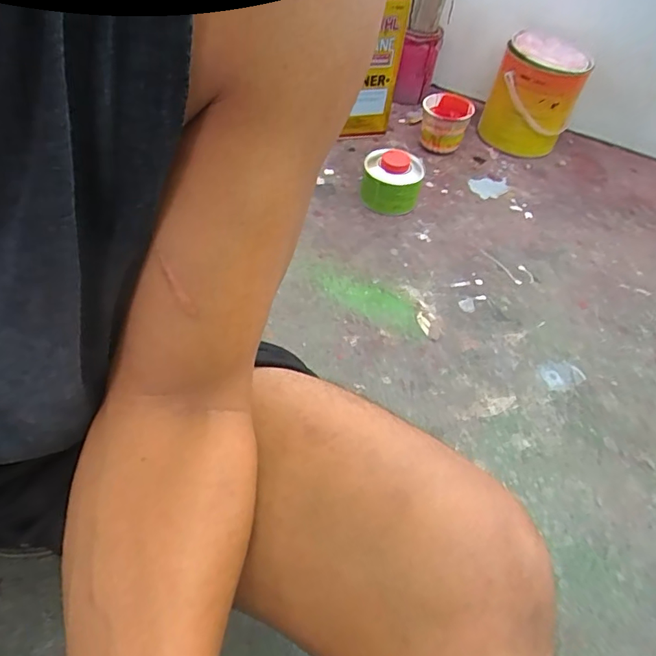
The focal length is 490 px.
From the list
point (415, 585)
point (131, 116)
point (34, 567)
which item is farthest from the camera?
point (34, 567)

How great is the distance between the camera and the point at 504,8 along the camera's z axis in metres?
1.001

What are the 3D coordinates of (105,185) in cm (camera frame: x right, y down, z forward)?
(-9.0, -5.7, 19.7)

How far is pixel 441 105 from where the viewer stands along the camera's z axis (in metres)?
0.949

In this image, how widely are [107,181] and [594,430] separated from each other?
58.7 centimetres

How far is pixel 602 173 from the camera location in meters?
0.942

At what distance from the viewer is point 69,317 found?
0.737ft

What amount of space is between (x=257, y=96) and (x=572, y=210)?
0.865 meters

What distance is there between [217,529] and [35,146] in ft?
0.624

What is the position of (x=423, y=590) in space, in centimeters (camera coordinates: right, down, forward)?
(4.4, 12.0, 22.3)

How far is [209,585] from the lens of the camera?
23.9cm

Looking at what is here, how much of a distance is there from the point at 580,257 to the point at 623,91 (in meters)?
0.562

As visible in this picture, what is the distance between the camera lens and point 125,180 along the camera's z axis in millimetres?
196

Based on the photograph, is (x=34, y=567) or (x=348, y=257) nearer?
(x=34, y=567)

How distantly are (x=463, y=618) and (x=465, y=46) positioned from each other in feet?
3.752

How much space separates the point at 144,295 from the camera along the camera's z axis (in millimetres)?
234

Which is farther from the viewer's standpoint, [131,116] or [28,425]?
[28,425]

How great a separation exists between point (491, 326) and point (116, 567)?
0.565 metres

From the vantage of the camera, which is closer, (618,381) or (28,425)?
(28,425)

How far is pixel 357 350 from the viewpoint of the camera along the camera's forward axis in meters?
0.633

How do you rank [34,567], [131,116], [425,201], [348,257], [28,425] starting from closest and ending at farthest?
1. [131,116]
2. [28,425]
3. [34,567]
4. [348,257]
5. [425,201]

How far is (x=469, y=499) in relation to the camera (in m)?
0.245

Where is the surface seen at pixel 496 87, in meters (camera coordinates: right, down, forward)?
(0.336, -0.480, 0.975)
